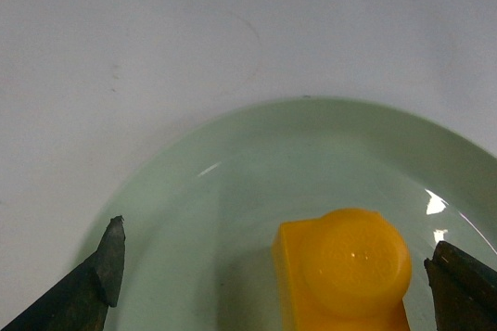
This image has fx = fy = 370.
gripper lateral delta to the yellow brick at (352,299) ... 1.7cm right
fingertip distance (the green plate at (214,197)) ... 5.5cm
